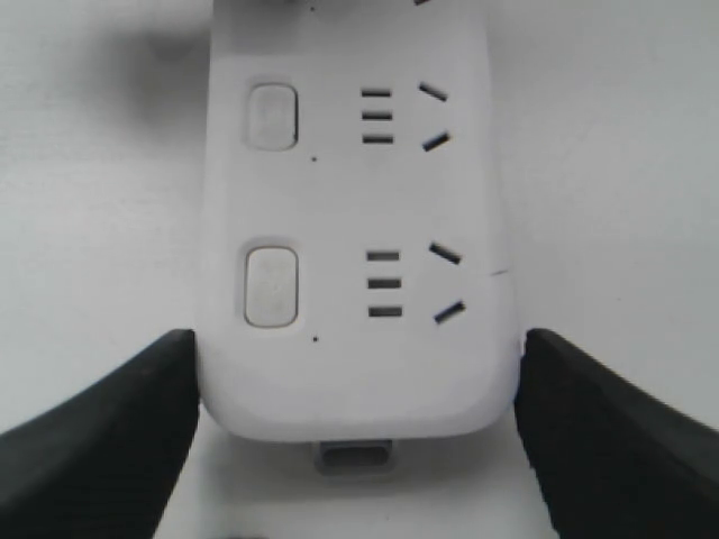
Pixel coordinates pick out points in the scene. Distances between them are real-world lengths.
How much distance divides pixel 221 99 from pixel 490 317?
84 millimetres

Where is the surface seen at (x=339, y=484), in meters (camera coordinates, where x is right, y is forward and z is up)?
(-0.004, 0.139, -0.060)

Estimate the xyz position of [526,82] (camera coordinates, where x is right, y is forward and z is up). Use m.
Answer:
(0.055, 0.180, 0.053)

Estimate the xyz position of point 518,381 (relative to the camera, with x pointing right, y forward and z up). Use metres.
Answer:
(0.035, 0.122, -0.030)

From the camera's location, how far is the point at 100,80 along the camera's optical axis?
16.7 cm

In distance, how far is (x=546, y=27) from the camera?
18.7cm

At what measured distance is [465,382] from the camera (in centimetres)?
11.9

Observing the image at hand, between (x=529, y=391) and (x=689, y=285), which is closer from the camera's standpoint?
(x=529, y=391)

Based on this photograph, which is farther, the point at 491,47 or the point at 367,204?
the point at 491,47

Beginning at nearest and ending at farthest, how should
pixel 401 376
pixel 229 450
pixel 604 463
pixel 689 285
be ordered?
pixel 604 463 → pixel 401 376 → pixel 229 450 → pixel 689 285

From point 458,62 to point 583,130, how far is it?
2.21 inches

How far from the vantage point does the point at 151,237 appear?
15.4cm

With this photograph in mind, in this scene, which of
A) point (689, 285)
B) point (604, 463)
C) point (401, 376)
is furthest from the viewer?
point (689, 285)

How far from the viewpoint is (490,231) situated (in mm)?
131

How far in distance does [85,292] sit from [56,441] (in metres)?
0.081

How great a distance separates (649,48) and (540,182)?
6.6 centimetres

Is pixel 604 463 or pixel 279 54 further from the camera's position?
pixel 279 54

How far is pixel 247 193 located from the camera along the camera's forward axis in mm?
130

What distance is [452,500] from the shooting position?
0.140 meters

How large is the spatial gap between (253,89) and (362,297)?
6.0 cm

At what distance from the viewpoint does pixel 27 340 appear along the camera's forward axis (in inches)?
5.64

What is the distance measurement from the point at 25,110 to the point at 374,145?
105 mm

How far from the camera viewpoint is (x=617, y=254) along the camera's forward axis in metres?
0.165
